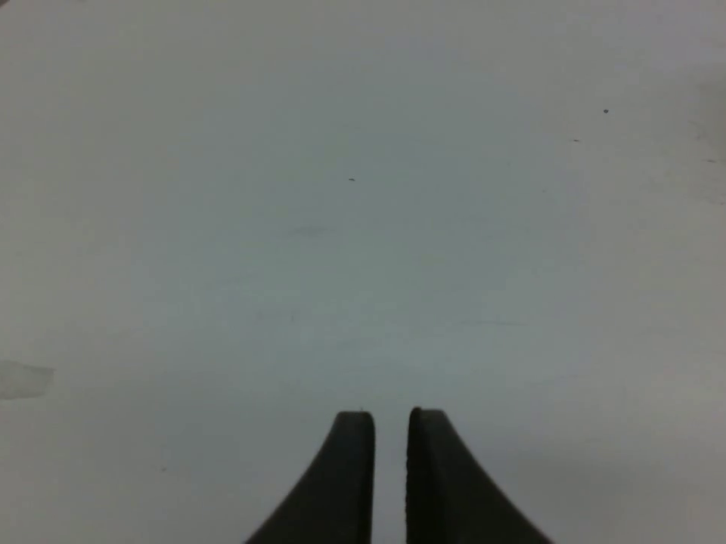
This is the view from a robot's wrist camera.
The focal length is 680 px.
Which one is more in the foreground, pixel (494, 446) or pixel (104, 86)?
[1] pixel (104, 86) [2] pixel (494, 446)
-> 2
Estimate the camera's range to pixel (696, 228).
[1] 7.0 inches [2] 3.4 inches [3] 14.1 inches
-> 3
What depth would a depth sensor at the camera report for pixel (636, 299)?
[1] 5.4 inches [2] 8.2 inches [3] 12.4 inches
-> 3
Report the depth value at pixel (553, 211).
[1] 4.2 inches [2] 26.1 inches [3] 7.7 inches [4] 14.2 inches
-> 4
